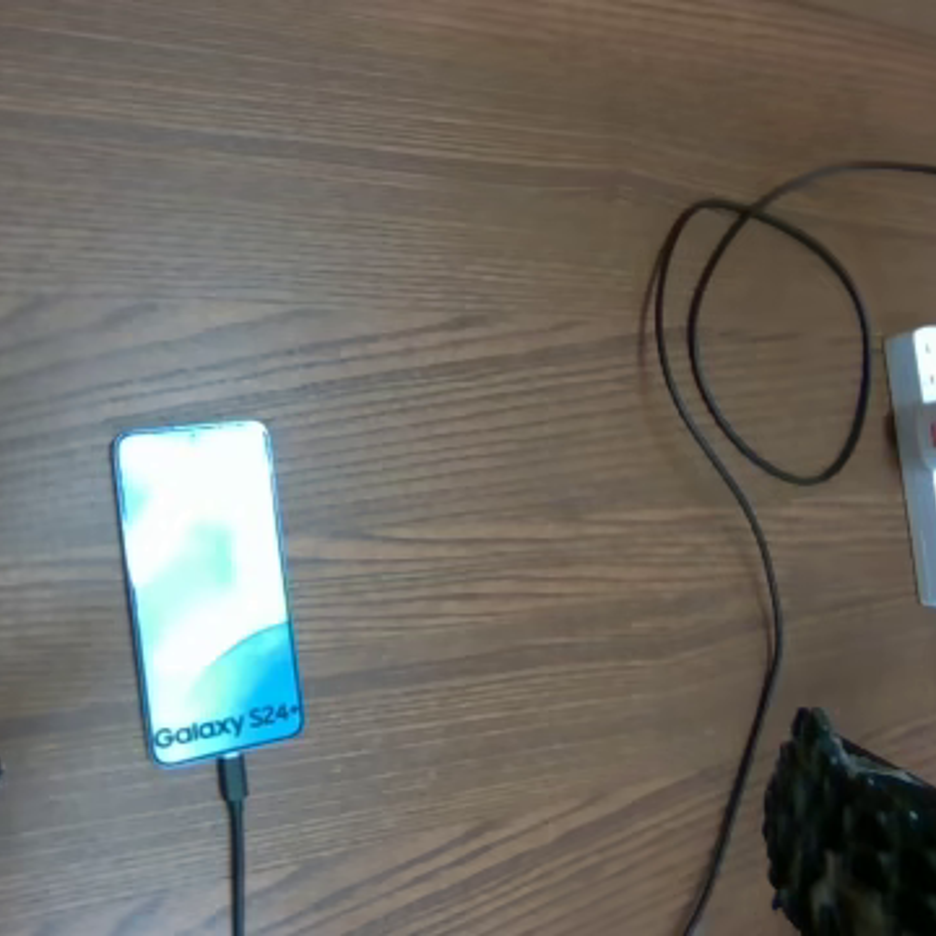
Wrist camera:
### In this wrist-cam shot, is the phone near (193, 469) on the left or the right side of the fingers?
Looks like left.

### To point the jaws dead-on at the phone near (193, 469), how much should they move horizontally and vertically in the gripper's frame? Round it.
Move the gripper 0.09 m to the left and 0.11 m down.

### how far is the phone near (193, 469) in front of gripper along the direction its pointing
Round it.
0.30 m more.

